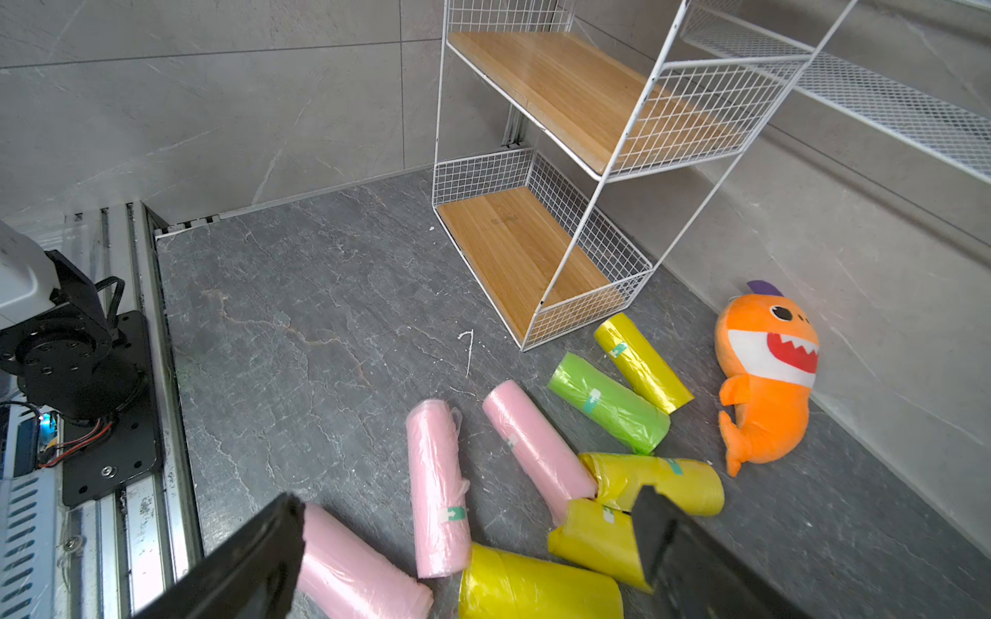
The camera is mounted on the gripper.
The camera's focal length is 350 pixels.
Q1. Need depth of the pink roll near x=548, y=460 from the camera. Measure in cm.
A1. Approximately 34.8cm.

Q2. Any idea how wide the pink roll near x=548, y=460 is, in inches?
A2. Approximately 1.9in.

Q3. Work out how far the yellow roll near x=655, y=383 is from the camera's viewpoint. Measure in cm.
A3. Approximately 42.4cm.

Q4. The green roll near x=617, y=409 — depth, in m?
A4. Approximately 0.392m.

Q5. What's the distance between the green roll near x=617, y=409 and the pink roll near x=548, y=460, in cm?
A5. Approximately 10.4cm.

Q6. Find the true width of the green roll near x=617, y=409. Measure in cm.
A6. Approximately 4.9cm.

